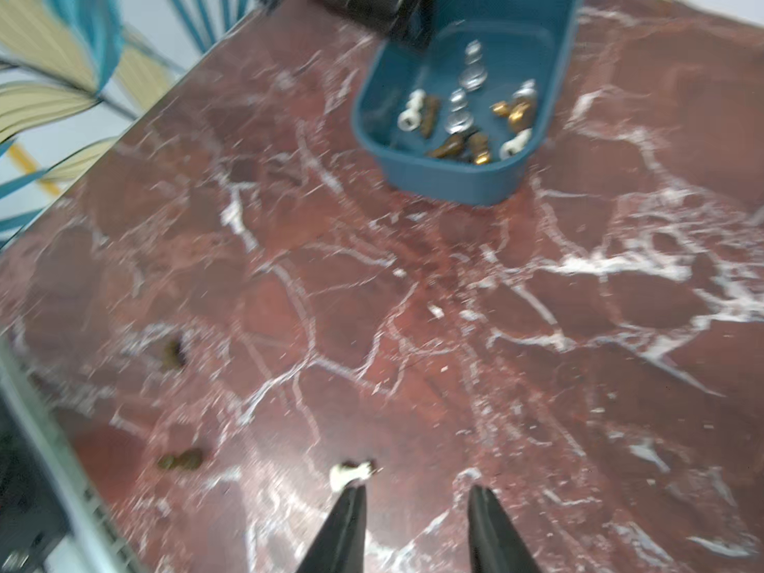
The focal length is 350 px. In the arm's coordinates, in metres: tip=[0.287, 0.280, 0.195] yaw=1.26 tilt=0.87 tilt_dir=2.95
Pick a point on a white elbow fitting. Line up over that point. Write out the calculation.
White elbow fitting: at (410, 117)
Where the gripper would land: (447, 479)
Error right in the picture ≈ -0.028 m
Error up in the picture ≈ 0.315 m
Picture right, in the arm's axes = (cos(yaw), sin(yaw)) = (cos(1.26), sin(1.26)) = (0.306, 0.952)
Picture up, in the arm's axes = (-sin(yaw), cos(yaw)) = (-0.952, 0.306)
Move = error right × picture right + error up × picture up = -0.028 × (0.306, 0.952) + 0.315 × (-0.952, 0.306) = (-0.308, 0.070) m
New position = tip + move = (0.287, 0.280) + (-0.308, 0.070) = (-0.021, 0.350) m
Length of the move = √((-0.308)² + 0.070²) = 0.316 m
Lined up already (within 0.02 m)? 0.316 ≥ 0.02, so no
